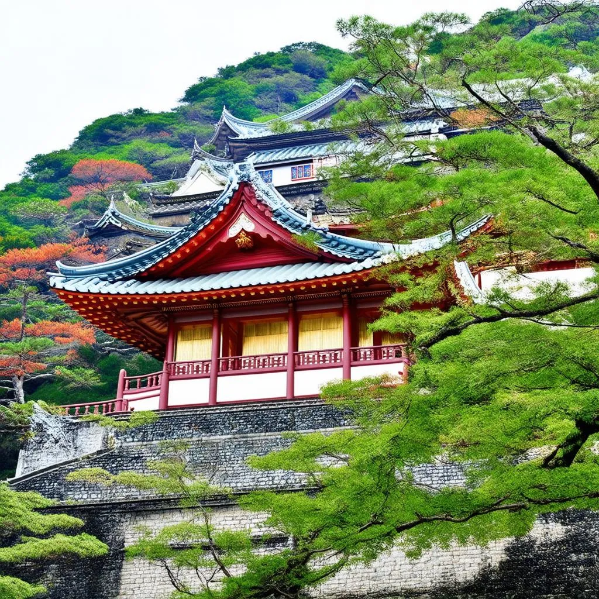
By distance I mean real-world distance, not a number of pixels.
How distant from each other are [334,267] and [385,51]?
269 inches

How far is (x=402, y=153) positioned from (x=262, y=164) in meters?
28.7

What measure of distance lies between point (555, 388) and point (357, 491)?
2.87 metres

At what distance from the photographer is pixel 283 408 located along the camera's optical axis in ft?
56.9

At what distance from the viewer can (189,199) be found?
1652 inches

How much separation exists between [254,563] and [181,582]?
2.45 metres

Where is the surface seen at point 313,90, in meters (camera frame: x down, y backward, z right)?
(-16.38, -69.06, 1.08)

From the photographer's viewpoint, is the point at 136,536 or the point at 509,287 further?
the point at 136,536

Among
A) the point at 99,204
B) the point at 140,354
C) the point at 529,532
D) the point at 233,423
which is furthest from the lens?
the point at 99,204

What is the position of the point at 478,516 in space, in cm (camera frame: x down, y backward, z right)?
(275, -1120, 228)

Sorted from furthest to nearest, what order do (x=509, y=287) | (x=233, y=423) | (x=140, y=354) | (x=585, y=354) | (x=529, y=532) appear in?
(x=140, y=354) → (x=233, y=423) → (x=529, y=532) → (x=509, y=287) → (x=585, y=354)

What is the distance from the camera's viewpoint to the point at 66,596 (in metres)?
15.3

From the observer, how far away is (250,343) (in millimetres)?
20141

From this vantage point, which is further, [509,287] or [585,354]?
[509,287]

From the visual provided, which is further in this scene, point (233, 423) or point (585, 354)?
point (233, 423)

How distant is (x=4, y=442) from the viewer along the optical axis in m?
25.6

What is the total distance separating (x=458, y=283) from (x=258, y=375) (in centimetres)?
488

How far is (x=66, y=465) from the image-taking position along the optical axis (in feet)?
56.7

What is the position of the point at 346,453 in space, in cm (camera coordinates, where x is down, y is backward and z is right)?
(215, -1229, 65)

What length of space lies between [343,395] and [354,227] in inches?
432

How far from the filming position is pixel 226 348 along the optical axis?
1988 cm

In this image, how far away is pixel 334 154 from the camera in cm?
1600

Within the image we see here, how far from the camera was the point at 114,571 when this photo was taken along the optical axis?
15.4m
